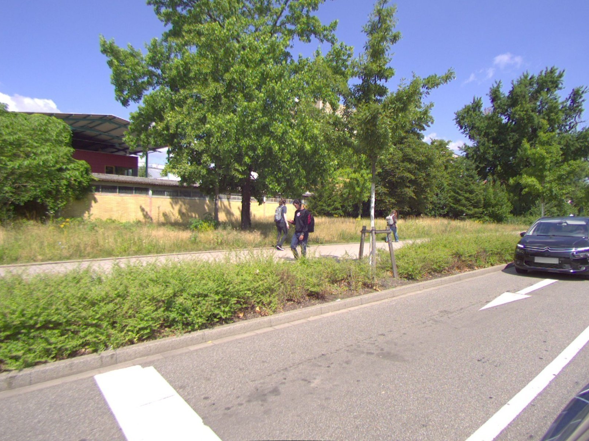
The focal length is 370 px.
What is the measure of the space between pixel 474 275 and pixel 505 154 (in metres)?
40.3

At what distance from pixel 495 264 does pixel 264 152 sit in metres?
9.55

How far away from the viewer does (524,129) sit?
1616 inches

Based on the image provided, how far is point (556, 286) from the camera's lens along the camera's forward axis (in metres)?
8.08

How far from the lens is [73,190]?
67.0 feet

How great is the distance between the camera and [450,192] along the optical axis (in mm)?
40962

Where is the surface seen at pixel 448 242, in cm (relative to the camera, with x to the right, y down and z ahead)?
(448, 63, 1070)

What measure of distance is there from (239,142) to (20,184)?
10.3 meters

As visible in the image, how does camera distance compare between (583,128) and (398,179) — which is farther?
(583,128)

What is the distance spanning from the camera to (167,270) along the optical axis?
518 cm

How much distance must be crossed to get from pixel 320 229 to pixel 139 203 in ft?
41.3

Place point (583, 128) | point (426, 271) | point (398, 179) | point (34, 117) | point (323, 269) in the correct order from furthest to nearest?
1. point (583, 128)
2. point (398, 179)
3. point (34, 117)
4. point (426, 271)
5. point (323, 269)

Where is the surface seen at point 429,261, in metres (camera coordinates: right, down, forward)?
(3.24, 0.94, 8.83)

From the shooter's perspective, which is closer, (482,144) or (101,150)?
(482,144)

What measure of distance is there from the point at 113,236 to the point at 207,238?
3177 millimetres

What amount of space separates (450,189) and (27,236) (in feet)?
132

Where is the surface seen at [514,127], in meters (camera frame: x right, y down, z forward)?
(27.55, -11.21, 45.94)

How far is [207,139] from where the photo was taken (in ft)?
44.6

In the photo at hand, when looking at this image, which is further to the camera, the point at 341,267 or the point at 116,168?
the point at 116,168

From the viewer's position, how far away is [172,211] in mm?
25408

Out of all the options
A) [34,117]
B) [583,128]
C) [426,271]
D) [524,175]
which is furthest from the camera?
[583,128]

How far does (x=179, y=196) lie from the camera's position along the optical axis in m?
25.7

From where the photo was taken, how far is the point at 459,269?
9.81 metres
